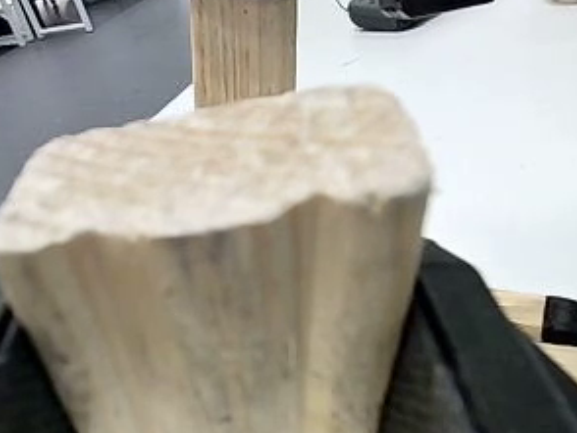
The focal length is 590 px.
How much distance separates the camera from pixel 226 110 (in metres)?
0.080

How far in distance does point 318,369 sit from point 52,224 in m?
0.035

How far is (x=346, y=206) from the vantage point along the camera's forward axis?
6.1cm

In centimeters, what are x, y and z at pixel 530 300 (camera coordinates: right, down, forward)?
(11.9, 4.2, 29.8)

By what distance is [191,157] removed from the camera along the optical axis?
0.230 feet

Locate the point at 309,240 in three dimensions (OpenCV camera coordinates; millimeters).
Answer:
(2, 2, 62)

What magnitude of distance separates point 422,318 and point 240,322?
0.074 feet

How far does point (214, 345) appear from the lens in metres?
0.066

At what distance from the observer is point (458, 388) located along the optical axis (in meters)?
0.063

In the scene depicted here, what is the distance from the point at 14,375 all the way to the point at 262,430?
31 millimetres

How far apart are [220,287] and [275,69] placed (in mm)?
163

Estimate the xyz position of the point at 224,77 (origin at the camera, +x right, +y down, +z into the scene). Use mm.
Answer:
(-23, -50, 213)

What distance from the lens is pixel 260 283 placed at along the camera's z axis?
0.206 ft

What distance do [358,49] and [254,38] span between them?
549 millimetres

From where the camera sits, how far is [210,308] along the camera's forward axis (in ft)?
0.207

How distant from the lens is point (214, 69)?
0.212 metres

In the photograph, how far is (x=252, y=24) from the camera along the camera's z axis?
203 mm
